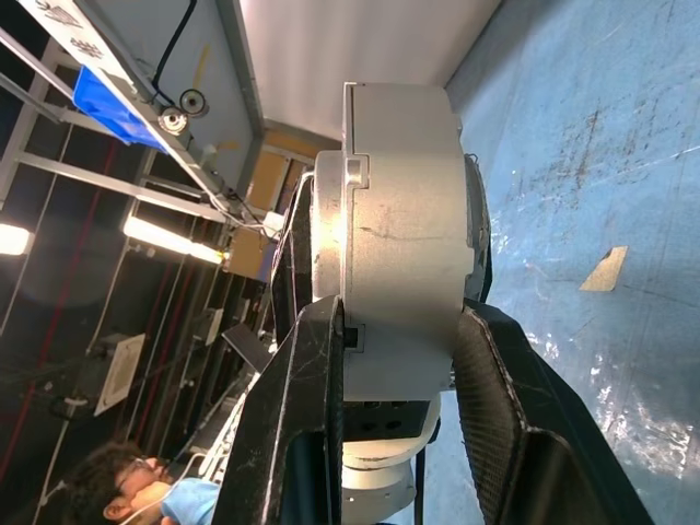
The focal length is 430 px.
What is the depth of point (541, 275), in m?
0.284
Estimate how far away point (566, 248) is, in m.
0.265
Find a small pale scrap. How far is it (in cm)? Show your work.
Location: (602, 279)
Edge pixels: (593, 291), (627, 248)
Apparent size = √((627 - 593)² + (291 - 248)²) = 55 px
Actual size ≈ 2.7 cm
Distance from the camera = focal length × actual size / apparent size = 430 × 2.7 / 55 = 21.1 cm
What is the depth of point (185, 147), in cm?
63.5
